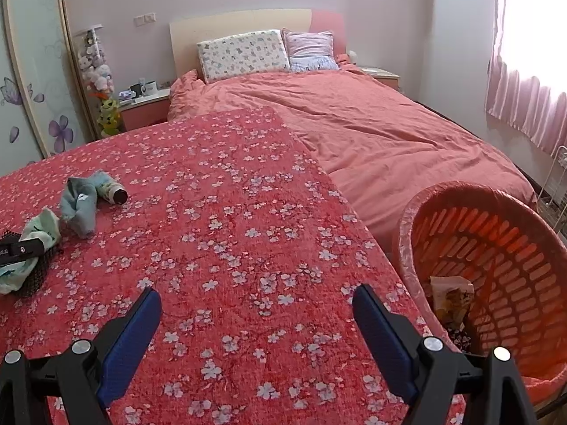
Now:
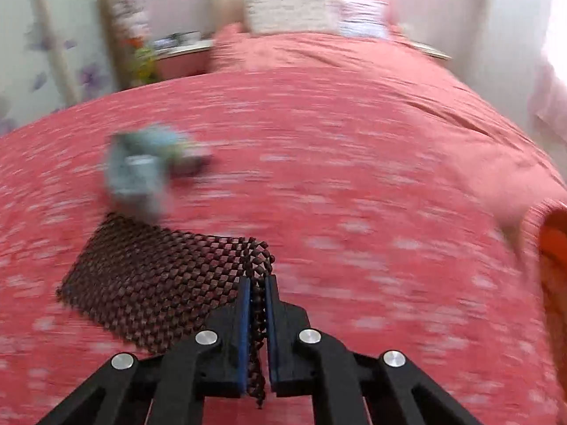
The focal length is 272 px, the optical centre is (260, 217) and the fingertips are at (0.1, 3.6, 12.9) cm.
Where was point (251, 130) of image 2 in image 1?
[162, 170]
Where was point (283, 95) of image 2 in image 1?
[193, 139]
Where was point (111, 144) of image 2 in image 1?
[65, 188]
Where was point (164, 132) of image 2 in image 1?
[101, 176]
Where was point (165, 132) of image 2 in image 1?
[102, 176]
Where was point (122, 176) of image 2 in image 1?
[70, 208]
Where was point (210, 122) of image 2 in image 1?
[136, 166]
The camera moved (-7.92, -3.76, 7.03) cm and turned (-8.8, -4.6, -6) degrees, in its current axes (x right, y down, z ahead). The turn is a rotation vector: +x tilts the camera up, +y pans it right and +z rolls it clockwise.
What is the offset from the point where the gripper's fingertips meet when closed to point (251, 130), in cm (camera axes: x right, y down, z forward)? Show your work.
Same point in image 1: (162, 170)
Lens distortion: too large to triangulate
Depth by eye ≈ 24.3 cm
Right of the camera ≈ -0.9 cm
Down from the camera ≈ -8.0 cm
From the fingertips = (right, down, depth) − fingertips = (-0.9, -8.0, 24.3) − (0.1, 3.6, 12.9) = (-1.0, -11.6, 11.4) cm
Would the fingertips close on that exact spot? no
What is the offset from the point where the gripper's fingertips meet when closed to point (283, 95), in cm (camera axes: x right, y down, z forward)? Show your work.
Same point in image 1: (193, 139)
Lens distortion: too large to triangulate
Depth by eye ≈ 29.4 cm
Right of the camera ≈ 2.7 cm
Down from the camera ≈ -14.2 cm
From the fingertips = (right, down, depth) − fingertips = (2.7, -14.2, 29.4) − (0.1, 3.6, 12.9) = (2.6, -17.8, 16.5) cm
Would the fingertips close on that exact spot? no
